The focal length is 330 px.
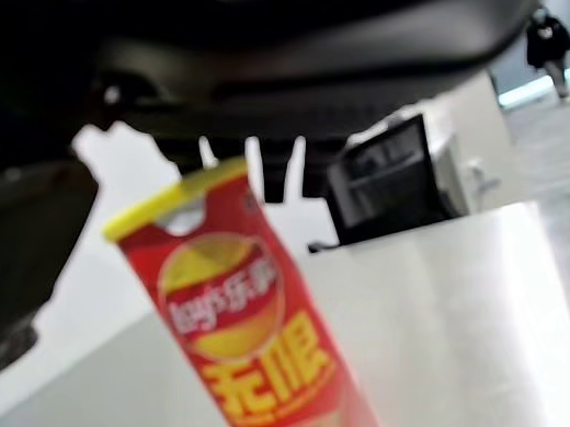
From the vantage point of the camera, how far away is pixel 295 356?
0.504 ft

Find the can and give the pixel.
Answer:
(242, 329)

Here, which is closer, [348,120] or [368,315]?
[348,120]

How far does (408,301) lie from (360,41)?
380 millimetres

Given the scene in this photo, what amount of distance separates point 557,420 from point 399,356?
12.7cm

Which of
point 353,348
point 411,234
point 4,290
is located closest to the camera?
point 4,290

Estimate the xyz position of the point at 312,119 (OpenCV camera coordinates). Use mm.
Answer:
(6, -19, 69)

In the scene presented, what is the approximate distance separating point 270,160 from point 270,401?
114mm

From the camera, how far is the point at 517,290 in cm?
30.6

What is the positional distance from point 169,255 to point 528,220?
1.535 ft

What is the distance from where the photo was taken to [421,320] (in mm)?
332

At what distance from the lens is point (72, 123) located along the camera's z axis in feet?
0.24

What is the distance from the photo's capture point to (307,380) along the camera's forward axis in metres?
0.15

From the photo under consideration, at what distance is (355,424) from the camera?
0.16m

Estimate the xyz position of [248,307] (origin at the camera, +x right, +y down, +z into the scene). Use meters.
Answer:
(-0.017, 0.043, 0.149)

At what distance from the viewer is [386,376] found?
0.28 m

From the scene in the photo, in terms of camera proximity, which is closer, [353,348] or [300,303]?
[300,303]

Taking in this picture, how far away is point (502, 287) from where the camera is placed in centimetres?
32.1
